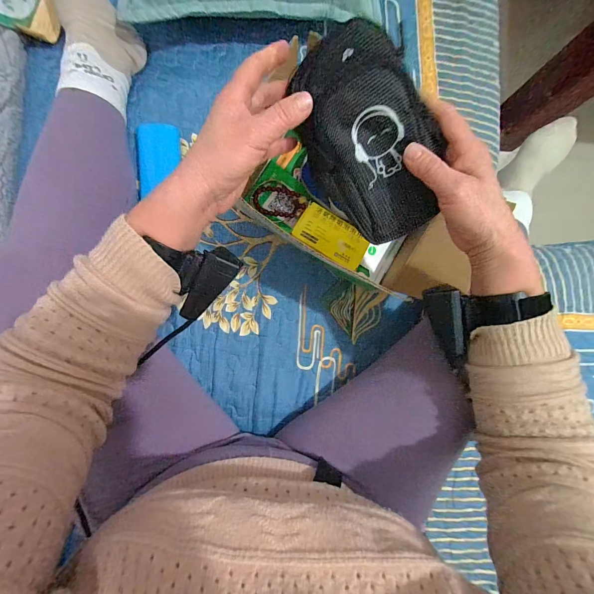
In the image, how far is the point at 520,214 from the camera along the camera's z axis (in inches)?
21.14

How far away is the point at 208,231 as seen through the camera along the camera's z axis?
1.530 ft

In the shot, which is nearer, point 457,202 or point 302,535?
point 302,535

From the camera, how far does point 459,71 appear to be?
20.74 inches

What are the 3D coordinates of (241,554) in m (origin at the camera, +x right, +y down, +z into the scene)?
(-0.036, 0.171, 0.205)

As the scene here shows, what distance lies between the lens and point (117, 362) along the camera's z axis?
261mm

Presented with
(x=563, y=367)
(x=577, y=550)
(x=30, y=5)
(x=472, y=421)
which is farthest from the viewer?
(x=30, y=5)

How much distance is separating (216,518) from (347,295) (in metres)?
0.335

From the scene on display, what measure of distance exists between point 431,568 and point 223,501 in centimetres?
15.1

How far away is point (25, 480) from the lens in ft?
0.561

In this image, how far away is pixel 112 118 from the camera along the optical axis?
0.405 meters

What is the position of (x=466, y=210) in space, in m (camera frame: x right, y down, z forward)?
(0.144, -0.074, 0.264)

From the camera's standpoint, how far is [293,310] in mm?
472

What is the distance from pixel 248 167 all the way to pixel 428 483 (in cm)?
39.4

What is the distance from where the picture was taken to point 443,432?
0.338m

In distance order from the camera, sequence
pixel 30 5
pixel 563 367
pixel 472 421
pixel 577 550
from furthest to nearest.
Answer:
pixel 30 5, pixel 472 421, pixel 563 367, pixel 577 550

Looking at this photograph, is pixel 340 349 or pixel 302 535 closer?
pixel 302 535

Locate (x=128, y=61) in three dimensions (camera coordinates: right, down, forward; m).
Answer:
(-0.250, -0.351, 0.461)

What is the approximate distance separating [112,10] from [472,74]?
564mm

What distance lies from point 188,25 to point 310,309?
479 mm

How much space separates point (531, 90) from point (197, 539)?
111.3 centimetres

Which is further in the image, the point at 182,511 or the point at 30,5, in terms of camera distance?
the point at 30,5

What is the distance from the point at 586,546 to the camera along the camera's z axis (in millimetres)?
197
